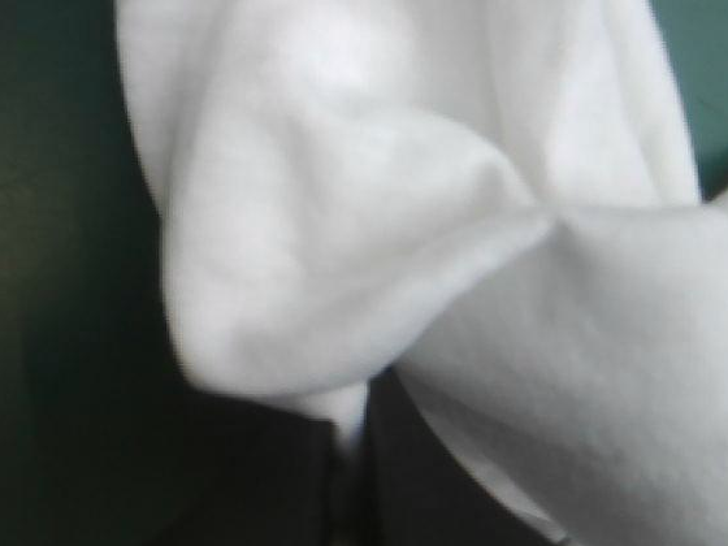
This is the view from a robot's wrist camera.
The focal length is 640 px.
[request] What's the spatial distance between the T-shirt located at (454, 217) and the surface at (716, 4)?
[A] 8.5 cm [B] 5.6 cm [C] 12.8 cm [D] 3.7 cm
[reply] [B]
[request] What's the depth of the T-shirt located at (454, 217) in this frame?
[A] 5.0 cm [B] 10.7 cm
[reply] [B]
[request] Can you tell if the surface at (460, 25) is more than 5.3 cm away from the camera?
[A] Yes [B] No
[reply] [A]
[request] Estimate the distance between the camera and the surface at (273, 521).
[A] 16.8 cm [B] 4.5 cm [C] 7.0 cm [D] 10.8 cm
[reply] [C]
